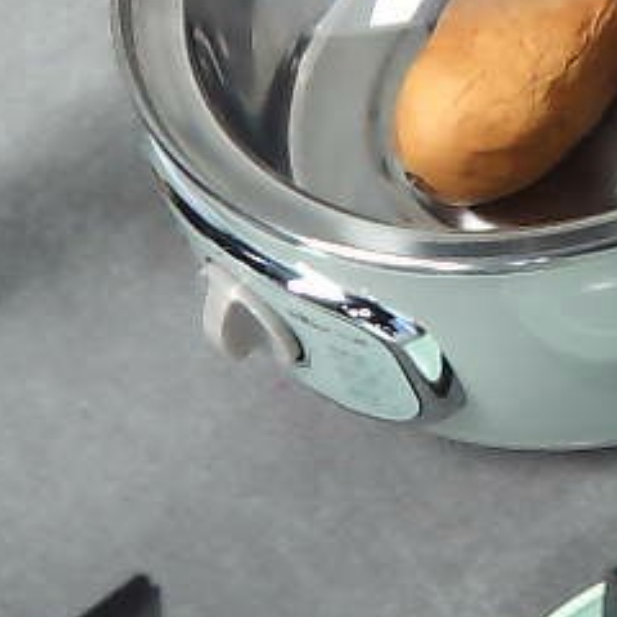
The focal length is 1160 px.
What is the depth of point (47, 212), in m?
0.495
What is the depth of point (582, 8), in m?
0.342
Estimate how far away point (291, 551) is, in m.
0.397
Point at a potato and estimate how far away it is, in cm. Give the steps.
Location: (528, 55)
Endpoints: (439, 20), (595, 125)
Size in the image = sqrt((595 - 439)**2 + (125 - 20)**2) = 188 px
True size ~ 5.7 cm
Distance from the camera = focal length * true size / size in the image = 1160 * 5.7 / 188 = 35.2 cm
